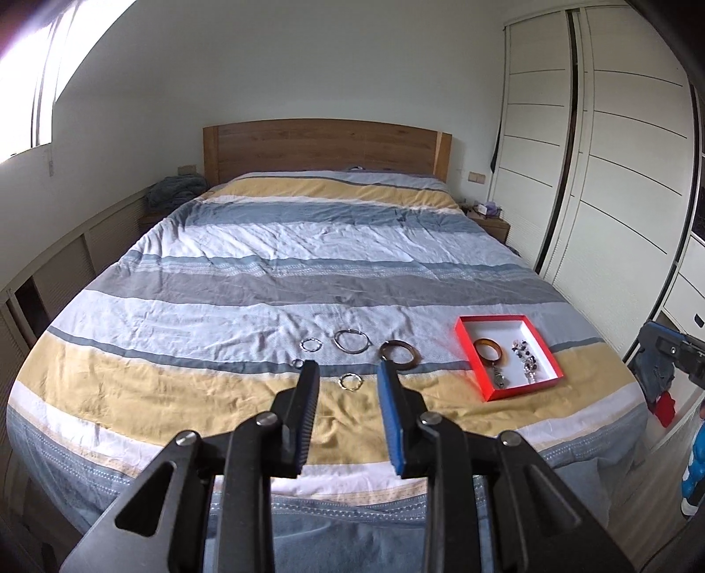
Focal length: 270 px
1. Given the wooden headboard @ [325, 147] and the bed @ [308, 238], return the one farther from the camera.
a: the wooden headboard
b: the bed
a: the wooden headboard
2. Taking 30 cm as the threshold, is the surface at [437, 349] beyond it from the camera?
a: Yes
b: No
a: Yes
3. Between the surface at [171, 346] and the surface at [394, 93], which is at greater depth?
a: the surface at [394, 93]
b: the surface at [171, 346]
a: the surface at [394, 93]
4. The surface at [274, 468] is how far from the camera?
a: 6.2 cm
b: 11.7 cm
c: 1.8 cm
d: 3.3 cm
a: 6.2 cm
5. Estimate how far from the lens the surface at [235, 309] is.
a: 59.0 cm
b: 38.3 cm
c: 24.9 cm
d: 16.2 cm
a: 59.0 cm
6. How far does the surface at [255, 91] lie from the point of view of this shot?
a: 68.5 cm
b: 144.0 cm
c: 637.1 cm
d: 302.9 cm
b: 144.0 cm
